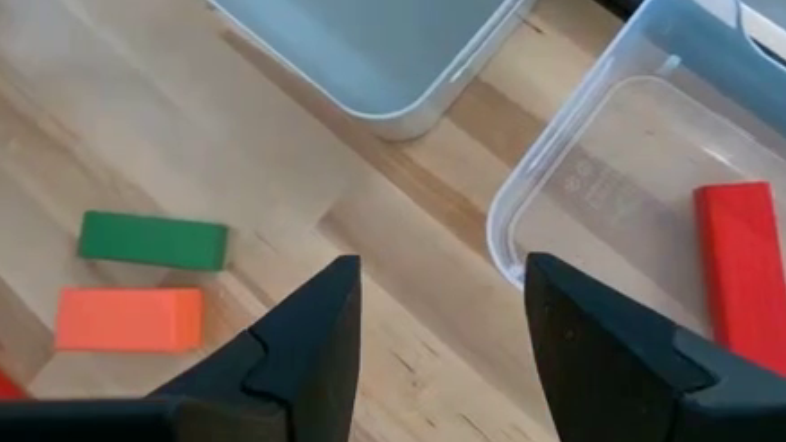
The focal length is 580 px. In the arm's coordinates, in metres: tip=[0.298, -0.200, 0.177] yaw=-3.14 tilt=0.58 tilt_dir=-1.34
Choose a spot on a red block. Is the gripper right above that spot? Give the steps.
Red block: pixel (747, 284)
Going straight down, the gripper lands at: (468, 290)
Gap right in the picture ≈ 0.124 m
Gap up in the picture ≈ 0.002 m
Picture right, in the arm's axes = (cos(yaw), sin(yaw)) = (cos(-3.14), sin(-3.14)) = (-1.000, -0.002)
Picture up, in the arm's axes = (-sin(yaw), cos(yaw)) = (0.002, -1.000)
Move = gap right * picture right + gap up * picture up = 0.124 * (-1.000, -0.002) + 0.002 * (0.002, -1.000) = (-0.124, -0.002) m
Target = tip + move = (0.298, -0.200) + (-0.124, -0.002) = (0.174, -0.202) m
Length of the move = sqrt((-0.124)^2 + (-0.002)^2) = 0.124 m
Lined up (within 0.02 m)? 0.124 >= 0.02, so no
